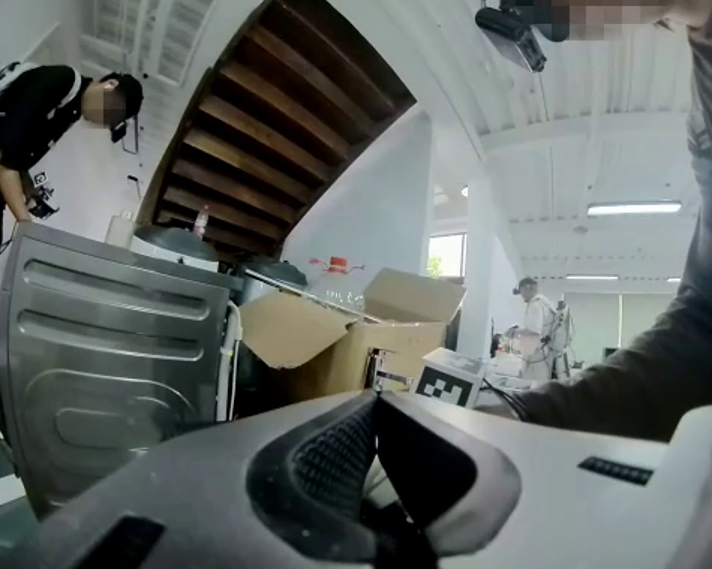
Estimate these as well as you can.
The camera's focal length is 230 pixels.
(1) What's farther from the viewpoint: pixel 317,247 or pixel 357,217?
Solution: I'd go with pixel 317,247.
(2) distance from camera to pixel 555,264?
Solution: About 4.01 m.
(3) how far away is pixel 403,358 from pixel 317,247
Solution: roughly 1.53 m
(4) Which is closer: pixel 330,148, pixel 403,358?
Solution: The closer one is pixel 403,358.
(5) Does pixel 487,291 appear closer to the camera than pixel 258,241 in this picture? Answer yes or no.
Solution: yes
